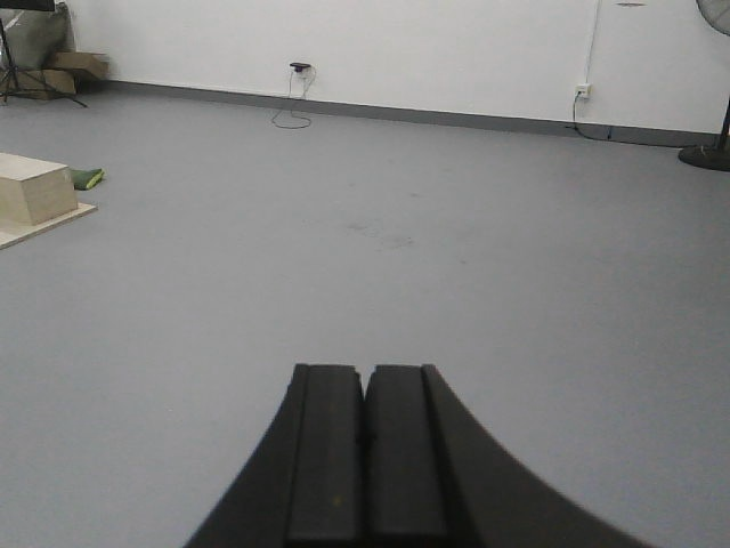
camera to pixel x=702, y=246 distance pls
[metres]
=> 2.239 metres or so.
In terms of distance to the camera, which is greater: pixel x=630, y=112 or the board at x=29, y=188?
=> The more distant is pixel x=630, y=112.
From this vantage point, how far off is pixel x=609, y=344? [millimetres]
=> It's 1662 millimetres away.
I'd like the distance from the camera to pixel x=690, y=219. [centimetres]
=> 247.0 centimetres from the camera.
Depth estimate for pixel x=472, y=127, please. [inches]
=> 157.1 inches or so.
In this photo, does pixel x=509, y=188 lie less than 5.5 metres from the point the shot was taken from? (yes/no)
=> yes
